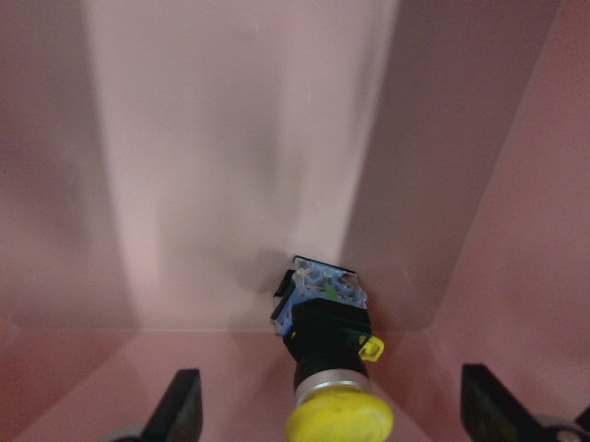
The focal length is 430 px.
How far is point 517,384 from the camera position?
6.78 inches

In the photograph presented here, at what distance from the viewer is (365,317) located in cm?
16.5

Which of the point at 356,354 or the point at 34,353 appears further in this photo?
the point at 34,353

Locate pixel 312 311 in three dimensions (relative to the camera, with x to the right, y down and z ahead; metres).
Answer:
(0.006, 0.033, 0.158)

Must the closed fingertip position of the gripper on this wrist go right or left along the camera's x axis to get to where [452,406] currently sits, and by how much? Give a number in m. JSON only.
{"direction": "right", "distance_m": 0.060}

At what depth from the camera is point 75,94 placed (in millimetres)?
147

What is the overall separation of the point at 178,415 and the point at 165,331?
0.100 m

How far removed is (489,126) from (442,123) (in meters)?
0.019

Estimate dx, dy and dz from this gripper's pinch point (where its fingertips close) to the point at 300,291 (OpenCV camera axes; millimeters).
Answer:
(-10, -31, 8)

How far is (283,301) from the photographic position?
176mm

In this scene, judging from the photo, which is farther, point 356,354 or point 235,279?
point 235,279

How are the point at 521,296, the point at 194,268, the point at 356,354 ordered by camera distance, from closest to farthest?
the point at 356,354
the point at 521,296
the point at 194,268

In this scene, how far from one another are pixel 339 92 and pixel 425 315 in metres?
0.130

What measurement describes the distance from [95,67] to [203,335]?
0.435ft

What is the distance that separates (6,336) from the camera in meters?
0.200

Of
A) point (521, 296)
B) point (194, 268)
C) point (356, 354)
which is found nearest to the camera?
point (356, 354)

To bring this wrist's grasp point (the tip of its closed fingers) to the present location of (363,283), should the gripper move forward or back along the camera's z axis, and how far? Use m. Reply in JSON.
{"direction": "forward", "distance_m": 0.048}

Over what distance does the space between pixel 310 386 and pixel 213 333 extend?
0.095 meters

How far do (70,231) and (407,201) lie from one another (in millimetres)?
142

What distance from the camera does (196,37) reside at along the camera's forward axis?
0.461ft

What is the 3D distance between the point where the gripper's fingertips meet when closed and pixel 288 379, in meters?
0.048

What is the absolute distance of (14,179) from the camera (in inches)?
6.37

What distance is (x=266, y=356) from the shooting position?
21.1 cm

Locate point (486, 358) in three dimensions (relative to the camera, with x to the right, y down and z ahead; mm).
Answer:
(85, 61, 190)

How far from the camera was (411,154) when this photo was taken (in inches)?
6.75

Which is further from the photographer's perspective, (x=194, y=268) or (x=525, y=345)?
(x=194, y=268)

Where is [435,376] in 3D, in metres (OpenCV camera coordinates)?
(0.068, 0.076, 0.210)
